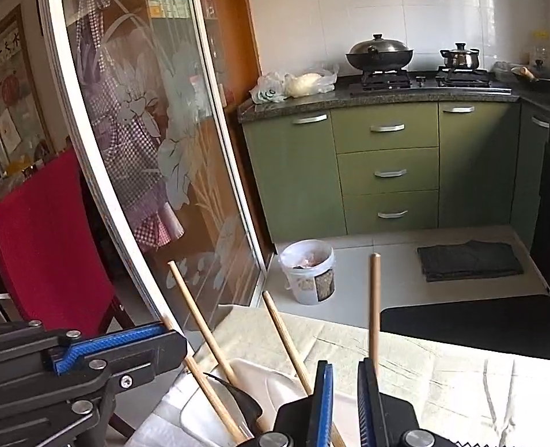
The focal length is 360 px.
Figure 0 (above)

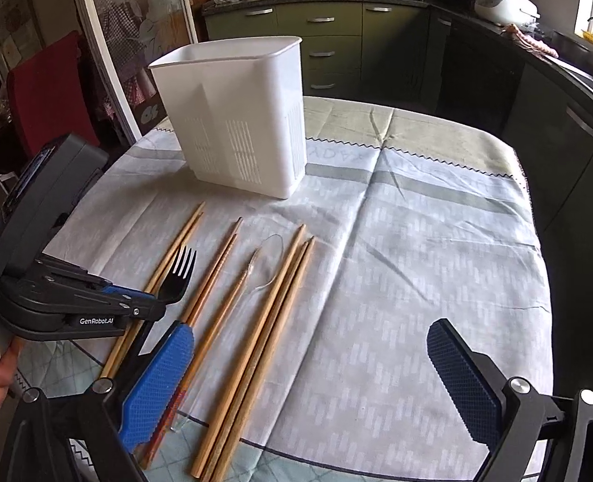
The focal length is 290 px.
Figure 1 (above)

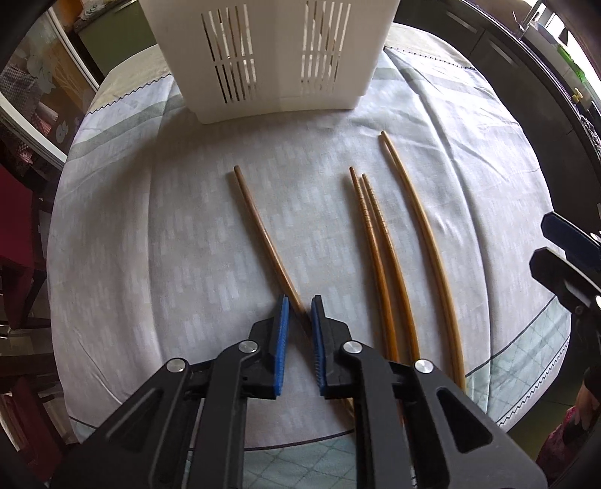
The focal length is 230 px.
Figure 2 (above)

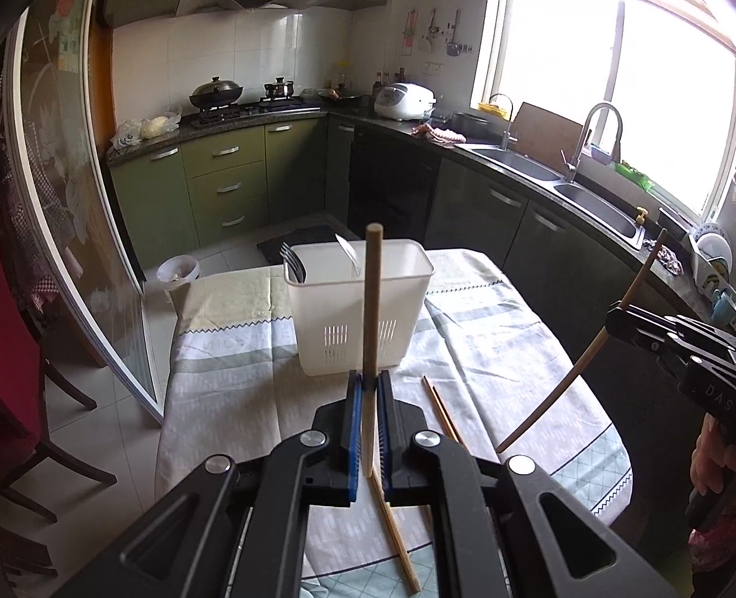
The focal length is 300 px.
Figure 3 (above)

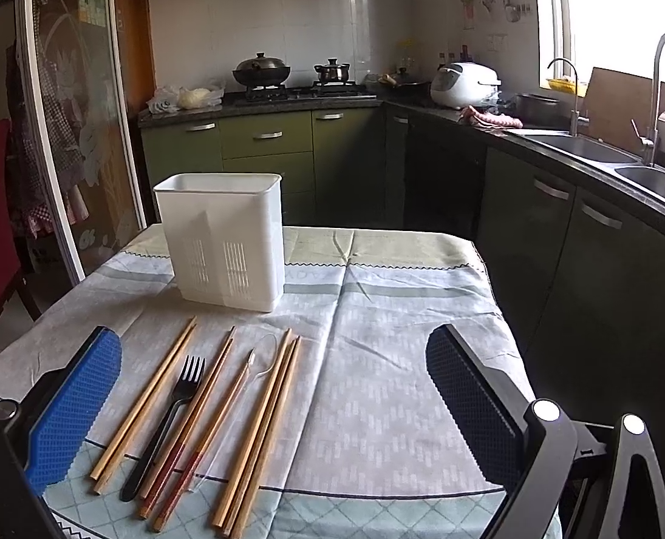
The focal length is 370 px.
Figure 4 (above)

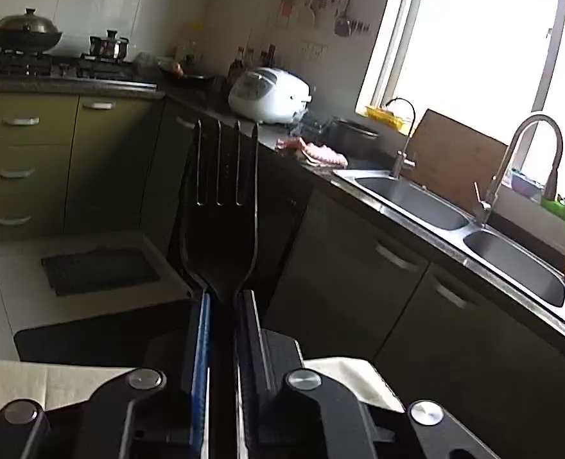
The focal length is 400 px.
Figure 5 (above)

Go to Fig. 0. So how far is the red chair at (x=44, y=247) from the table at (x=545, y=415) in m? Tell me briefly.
approx 1.123 m

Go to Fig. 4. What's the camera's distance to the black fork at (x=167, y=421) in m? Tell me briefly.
About 0.300 m.

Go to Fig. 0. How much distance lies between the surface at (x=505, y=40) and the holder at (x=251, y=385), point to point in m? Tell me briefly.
2.196 m or so.

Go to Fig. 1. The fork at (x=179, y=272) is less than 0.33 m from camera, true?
Yes.

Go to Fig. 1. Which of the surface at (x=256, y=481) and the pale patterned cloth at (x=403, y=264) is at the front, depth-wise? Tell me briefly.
The surface at (x=256, y=481), by the look of it.

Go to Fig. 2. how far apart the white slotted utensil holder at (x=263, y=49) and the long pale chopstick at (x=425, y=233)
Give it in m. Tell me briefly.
0.154 m

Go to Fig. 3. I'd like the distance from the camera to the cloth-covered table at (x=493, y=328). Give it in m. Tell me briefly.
The cloth-covered table at (x=493, y=328) sits about 0.462 m away.

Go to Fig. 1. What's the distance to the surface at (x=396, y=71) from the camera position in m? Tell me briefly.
It's 1.492 m away.

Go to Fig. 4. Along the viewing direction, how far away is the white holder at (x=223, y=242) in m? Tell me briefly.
Roughly 0.404 m.

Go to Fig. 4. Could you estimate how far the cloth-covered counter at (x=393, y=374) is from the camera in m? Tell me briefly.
It's 0.366 m away.

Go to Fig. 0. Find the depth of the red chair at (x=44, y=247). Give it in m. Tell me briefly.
Around 0.854 m.

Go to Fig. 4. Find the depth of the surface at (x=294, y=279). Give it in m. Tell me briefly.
The surface at (x=294, y=279) sits about 0.518 m away.

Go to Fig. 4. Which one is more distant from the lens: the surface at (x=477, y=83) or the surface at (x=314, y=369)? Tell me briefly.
I think the surface at (x=477, y=83).

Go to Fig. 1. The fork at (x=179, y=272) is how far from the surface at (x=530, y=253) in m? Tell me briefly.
Straight line: 0.350 m.

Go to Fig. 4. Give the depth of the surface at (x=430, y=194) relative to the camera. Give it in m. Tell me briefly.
It's roughly 1.543 m from the lens.

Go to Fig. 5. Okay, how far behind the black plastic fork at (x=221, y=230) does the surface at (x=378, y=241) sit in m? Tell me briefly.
Close to 0.871 m.

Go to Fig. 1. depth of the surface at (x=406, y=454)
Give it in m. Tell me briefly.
0.153 m.

